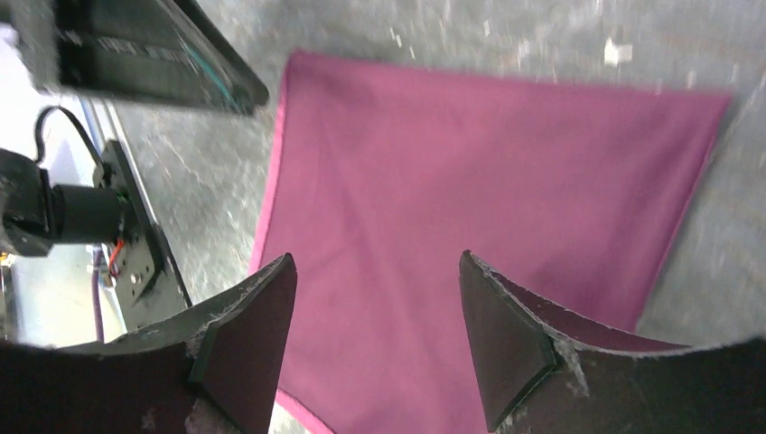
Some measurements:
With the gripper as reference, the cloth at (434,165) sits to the right.
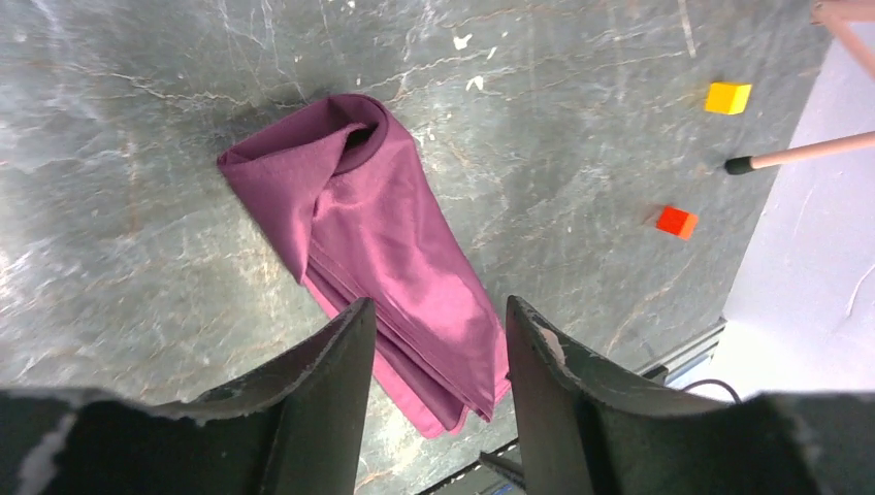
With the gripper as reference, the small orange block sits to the right.
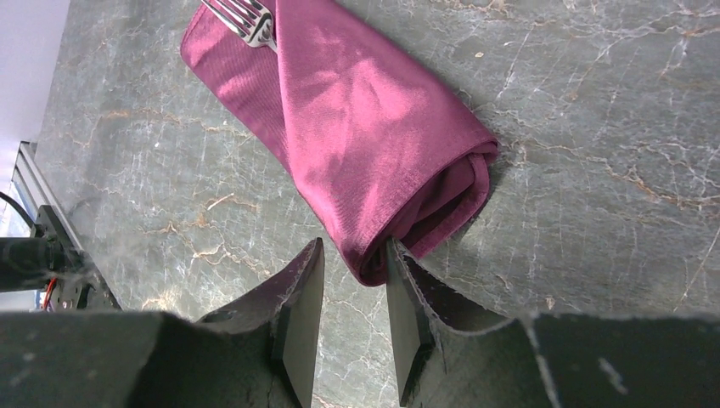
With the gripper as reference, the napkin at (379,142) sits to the right.
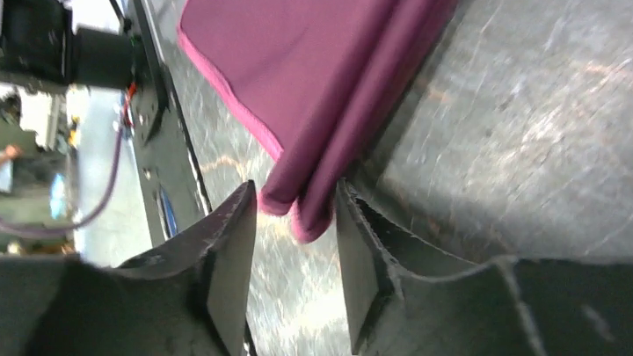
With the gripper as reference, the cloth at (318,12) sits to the right.
